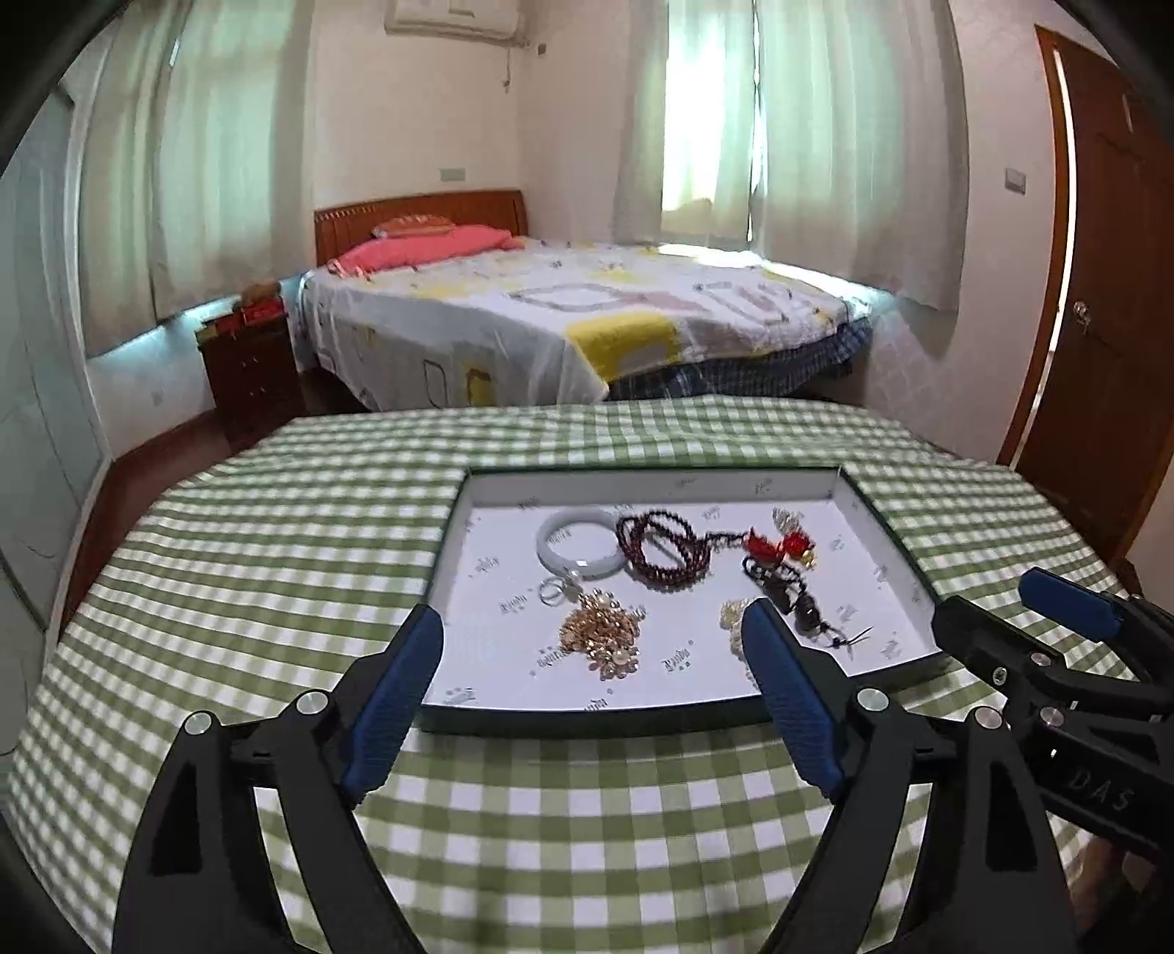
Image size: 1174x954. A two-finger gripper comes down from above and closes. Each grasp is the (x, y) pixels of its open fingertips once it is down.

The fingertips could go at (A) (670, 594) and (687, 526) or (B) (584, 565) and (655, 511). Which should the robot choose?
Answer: A

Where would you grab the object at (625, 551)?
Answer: [[631, 582], [701, 526]]

